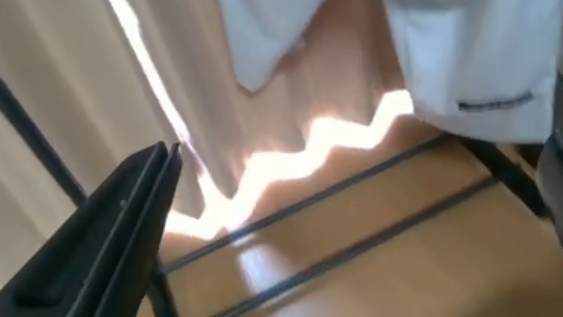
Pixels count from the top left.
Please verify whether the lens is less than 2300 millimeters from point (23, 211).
Yes.
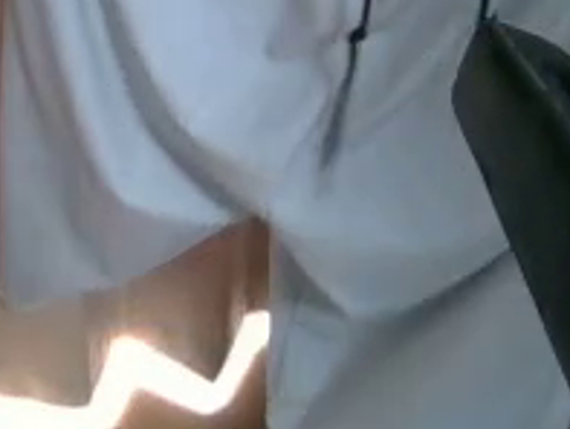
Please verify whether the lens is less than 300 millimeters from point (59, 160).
No.
